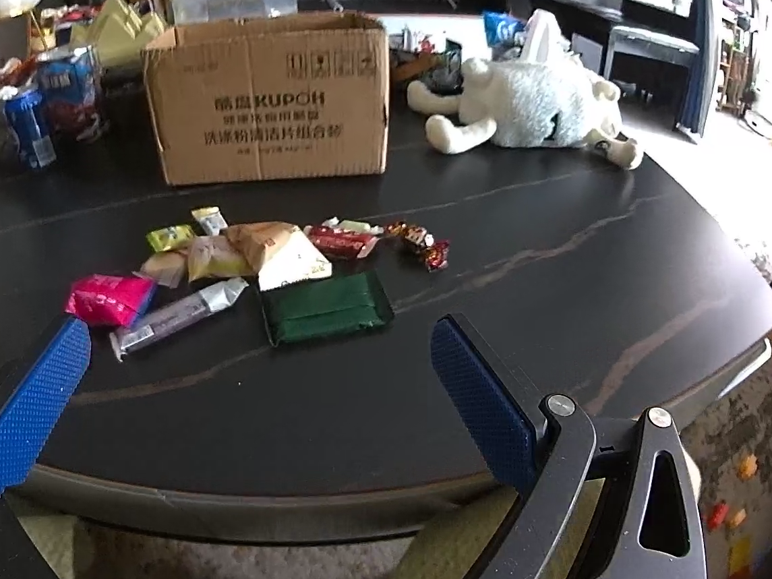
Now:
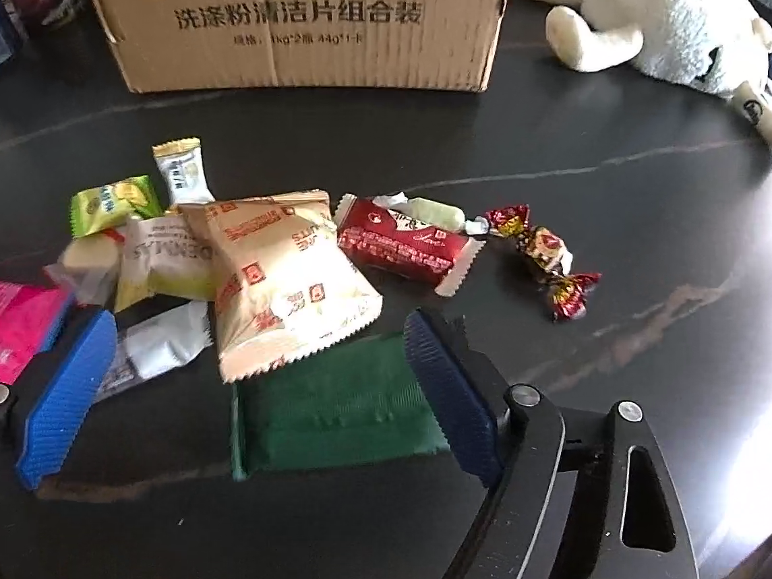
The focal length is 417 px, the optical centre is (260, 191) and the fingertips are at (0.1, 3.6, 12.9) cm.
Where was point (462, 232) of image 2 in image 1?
[369, 233]
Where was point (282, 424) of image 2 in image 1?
[290, 316]
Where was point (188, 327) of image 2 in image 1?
[234, 282]
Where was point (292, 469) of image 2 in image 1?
[298, 337]
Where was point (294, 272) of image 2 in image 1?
[288, 244]
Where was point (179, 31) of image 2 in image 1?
[205, 145]
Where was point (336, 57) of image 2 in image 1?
[295, 160]
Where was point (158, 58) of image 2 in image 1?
[190, 162]
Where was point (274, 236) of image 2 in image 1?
[277, 229]
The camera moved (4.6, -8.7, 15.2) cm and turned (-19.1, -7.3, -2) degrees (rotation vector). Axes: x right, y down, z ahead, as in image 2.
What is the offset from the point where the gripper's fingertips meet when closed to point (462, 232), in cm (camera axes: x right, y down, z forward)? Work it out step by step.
Match in image 1: (369, 233)
Lens distortion: significant, but it mostly cancels in the depth
With the camera's turn undone = (369, 233) rotated by (19.1, 7.3, 2) degrees = (432, 96)
Disparity in y = 96 - 232 = -136 px
Pixels from centre = 96 - 191 = -95 px
Depth = (focal length * move down - pixels from centre * move ahead) / disparity = (417 * (-8.7) - (-95) * 15.2) / (-136) = (-3627.9 - (-1444)) / (-136) = -2183.9 / (-136) = 16.1 cm
Right of the camera ≈ 8.5 cm
Down from the camera ≈ 1.7 cm
From the fingertips = (right, down, depth) - fingertips = (8.5, 1.7, 16.1) - (0.1, 3.6, 12.9) = (8.4, -1.9, 3.2) cm
Between the fingers? no
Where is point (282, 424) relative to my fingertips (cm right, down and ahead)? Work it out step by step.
Match in image 1: (290, 316)
Lens distortion: significant, but it mostly cancels in the depth
With the camera's turn undone = (290, 316) rotated by (19.1, 7.3, 2) degrees = (340, 176)
Disparity in y = 176 - 424 = -248 px
Pixels from centre = 176 - 191 = -15 px
Depth = (focal length * move down - pixels from centre * move ahead) / disparity = (417 * (-8.7) - (-15) * 15.2) / (-248) = (-3627.9 - (-228)) / (-248) = -3399.9 / (-248) = 13.7 cm
Right of the camera ≈ 0.8 cm
Down from the camera ≈ 8.7 cm
From the fingertips = (right, down, depth) - fingertips = (0.8, 8.7, 13.7) - (0.1, 3.6, 12.9) = (0.7, 5.1, 0.8) cm
Between the fingers? no
